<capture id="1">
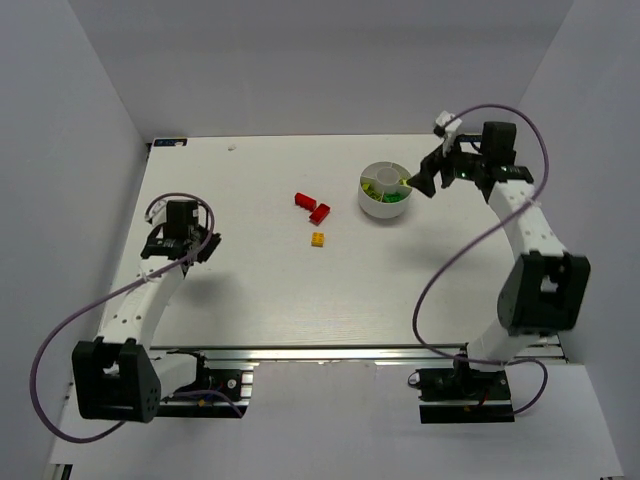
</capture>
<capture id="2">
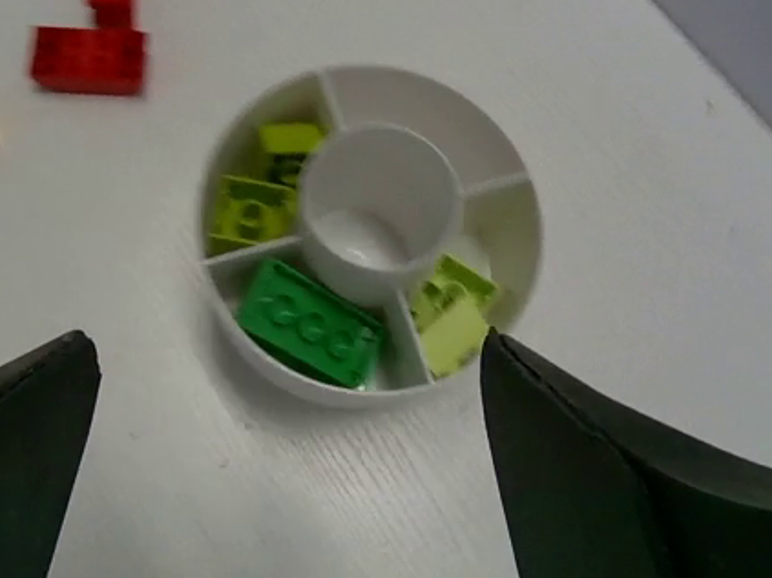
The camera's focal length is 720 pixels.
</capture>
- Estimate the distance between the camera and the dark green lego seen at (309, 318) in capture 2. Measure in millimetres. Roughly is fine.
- 308 mm
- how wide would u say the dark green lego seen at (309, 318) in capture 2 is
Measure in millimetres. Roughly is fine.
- 37 mm
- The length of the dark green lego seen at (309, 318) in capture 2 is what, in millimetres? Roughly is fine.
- 67 mm
